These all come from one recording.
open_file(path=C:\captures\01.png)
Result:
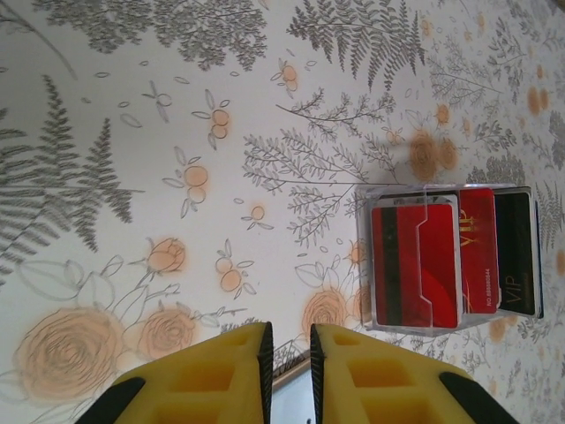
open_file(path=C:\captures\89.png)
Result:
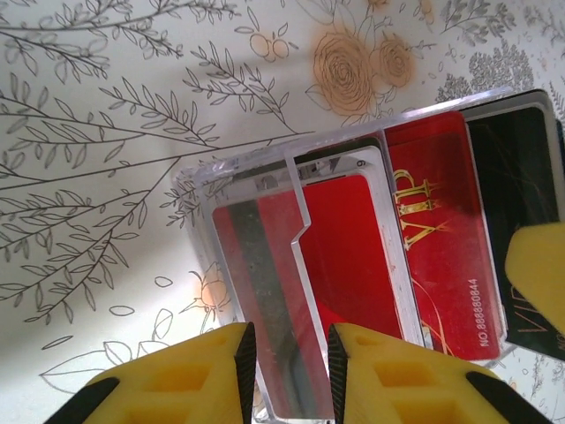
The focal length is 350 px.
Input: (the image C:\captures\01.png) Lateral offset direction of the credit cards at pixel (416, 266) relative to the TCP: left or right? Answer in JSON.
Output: {"value": "right"}
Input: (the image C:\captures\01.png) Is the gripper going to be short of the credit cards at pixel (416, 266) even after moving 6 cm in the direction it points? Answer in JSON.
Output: {"value": true}
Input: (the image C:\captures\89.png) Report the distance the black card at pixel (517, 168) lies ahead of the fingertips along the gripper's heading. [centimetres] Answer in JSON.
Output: {"value_cm": 3.6}
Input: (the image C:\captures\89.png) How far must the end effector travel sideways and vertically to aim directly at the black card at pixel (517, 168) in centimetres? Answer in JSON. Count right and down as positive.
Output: {"right_cm": 7.3, "down_cm": -3.7}
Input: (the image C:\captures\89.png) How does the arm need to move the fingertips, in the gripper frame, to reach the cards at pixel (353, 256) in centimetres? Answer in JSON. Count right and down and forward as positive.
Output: {"right_cm": 1.9, "down_cm": -1.4, "forward_cm": 1.9}
